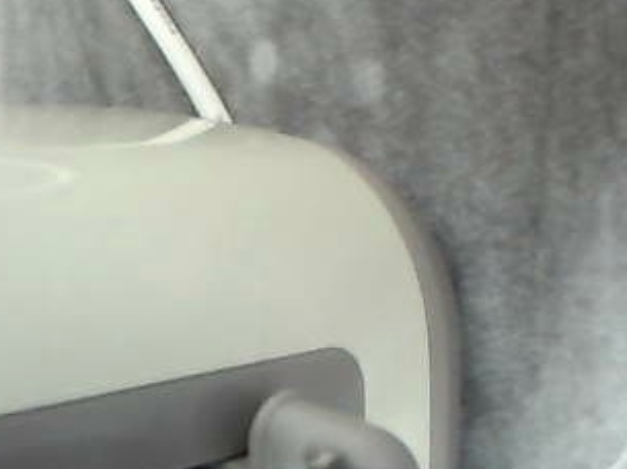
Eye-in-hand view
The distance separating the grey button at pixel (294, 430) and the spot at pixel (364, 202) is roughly 5.8cm.
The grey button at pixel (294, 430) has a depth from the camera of 14.1cm.
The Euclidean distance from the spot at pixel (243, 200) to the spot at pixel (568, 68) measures 7.1cm.
